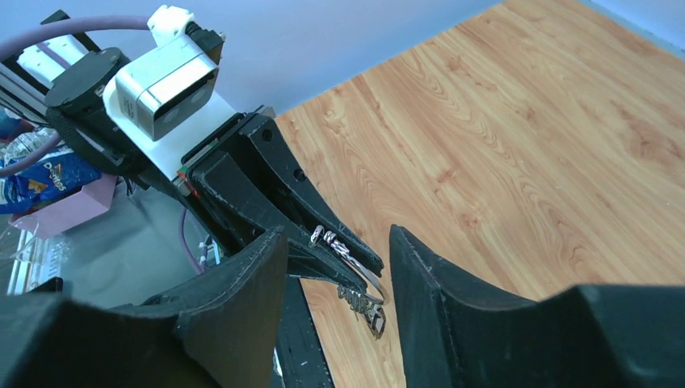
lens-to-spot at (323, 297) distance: 0.521m
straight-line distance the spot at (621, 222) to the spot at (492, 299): 0.516m
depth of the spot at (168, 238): 0.664m
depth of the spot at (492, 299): 0.071m
